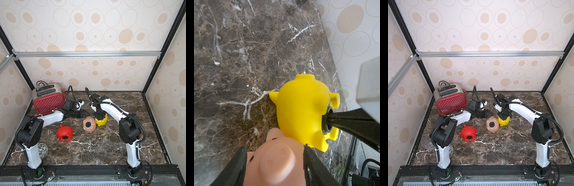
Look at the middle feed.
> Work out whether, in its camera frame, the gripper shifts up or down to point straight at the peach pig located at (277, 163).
down
